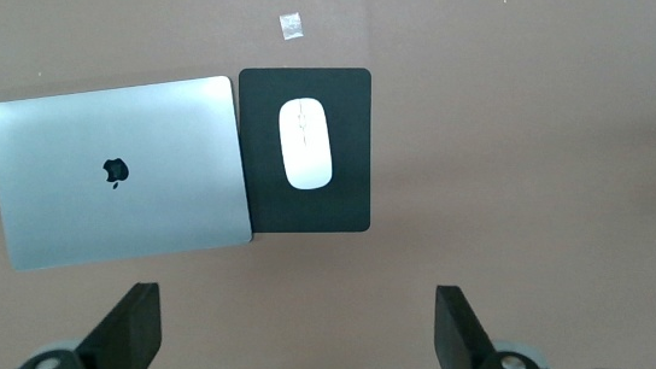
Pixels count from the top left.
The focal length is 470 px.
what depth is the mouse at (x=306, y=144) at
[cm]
55.9 centimetres.
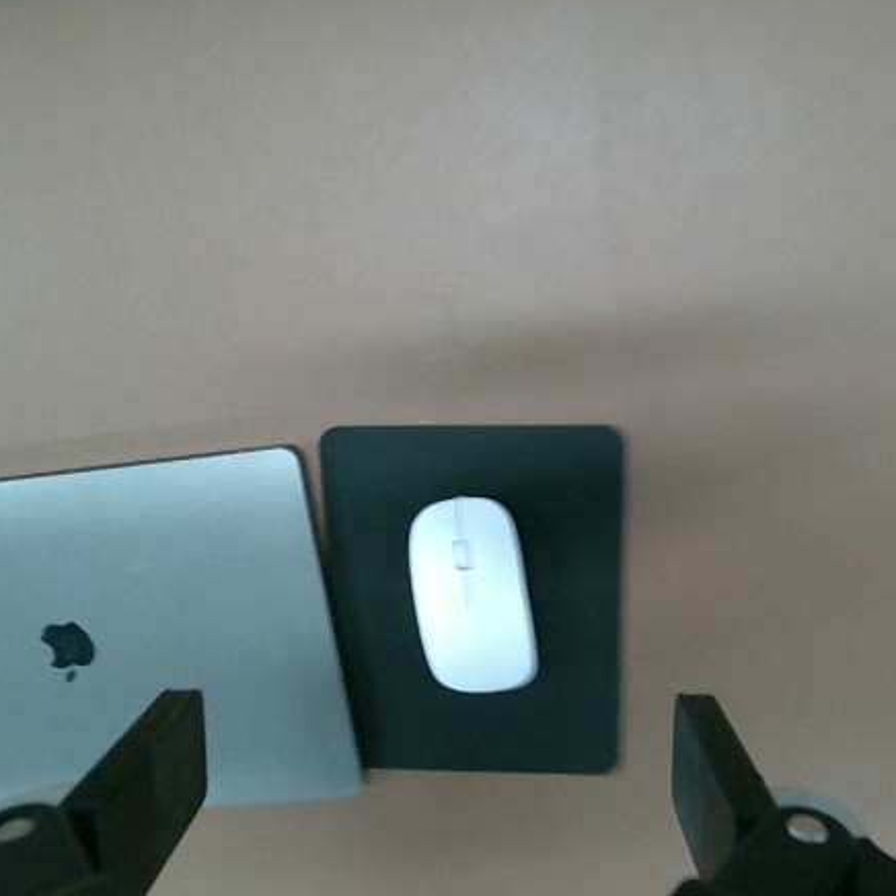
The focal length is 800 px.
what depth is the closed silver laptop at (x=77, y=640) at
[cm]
44.6 centimetres.
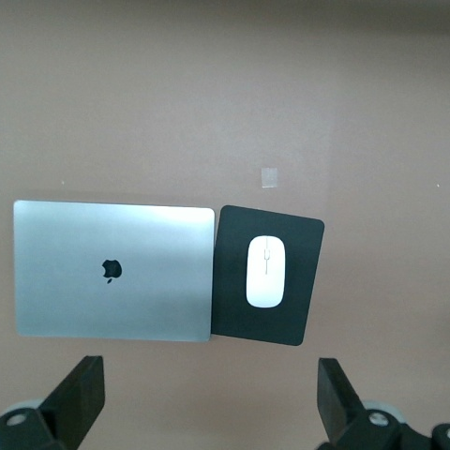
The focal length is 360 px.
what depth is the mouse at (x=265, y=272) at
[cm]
54.6 centimetres.
